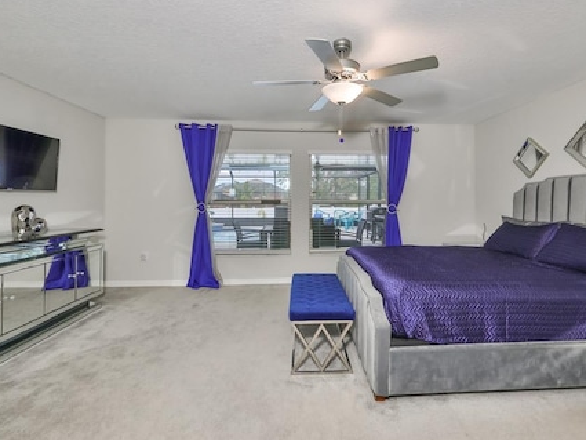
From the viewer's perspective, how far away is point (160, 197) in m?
4.80

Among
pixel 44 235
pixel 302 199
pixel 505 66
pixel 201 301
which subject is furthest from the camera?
pixel 302 199

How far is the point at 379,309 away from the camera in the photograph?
209cm

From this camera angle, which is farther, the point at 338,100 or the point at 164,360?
the point at 164,360

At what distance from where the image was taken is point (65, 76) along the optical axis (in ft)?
10.2

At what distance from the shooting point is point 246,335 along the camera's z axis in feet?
10.0

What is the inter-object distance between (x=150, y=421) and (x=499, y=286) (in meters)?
2.30

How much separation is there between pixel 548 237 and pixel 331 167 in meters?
2.83

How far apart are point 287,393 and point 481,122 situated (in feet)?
14.8

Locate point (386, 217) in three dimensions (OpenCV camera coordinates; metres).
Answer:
(1.42, -0.07, 4.71)

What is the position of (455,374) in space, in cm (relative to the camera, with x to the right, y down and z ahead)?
(103, 96, 204)

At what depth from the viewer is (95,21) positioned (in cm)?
209

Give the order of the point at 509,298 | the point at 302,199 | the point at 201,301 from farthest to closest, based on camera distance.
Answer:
1. the point at 302,199
2. the point at 201,301
3. the point at 509,298

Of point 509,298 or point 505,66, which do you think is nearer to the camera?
point 509,298

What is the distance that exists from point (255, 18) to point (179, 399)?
245 centimetres

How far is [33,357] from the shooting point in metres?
2.76

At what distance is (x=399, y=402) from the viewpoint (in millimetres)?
2049

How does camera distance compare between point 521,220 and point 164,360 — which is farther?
point 521,220

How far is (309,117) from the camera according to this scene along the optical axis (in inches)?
173

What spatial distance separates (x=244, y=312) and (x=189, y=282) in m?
1.37

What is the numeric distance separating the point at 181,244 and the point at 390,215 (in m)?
3.11

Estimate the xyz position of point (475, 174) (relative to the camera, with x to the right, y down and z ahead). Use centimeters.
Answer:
(282, -72, 473)

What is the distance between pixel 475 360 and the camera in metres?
2.02
